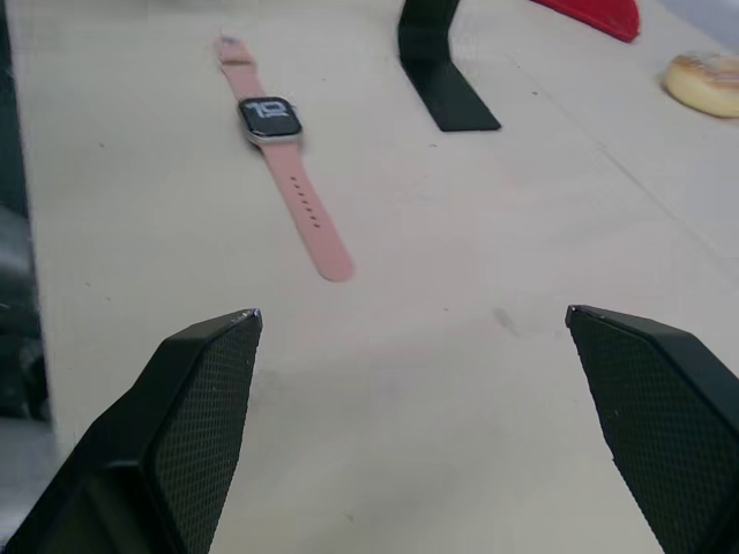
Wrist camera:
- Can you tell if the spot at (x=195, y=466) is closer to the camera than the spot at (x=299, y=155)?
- Yes.
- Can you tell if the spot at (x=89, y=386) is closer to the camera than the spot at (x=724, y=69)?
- Yes.
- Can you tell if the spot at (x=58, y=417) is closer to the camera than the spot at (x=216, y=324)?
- No.
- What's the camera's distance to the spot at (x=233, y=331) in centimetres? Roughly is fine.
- Depth: 8cm.
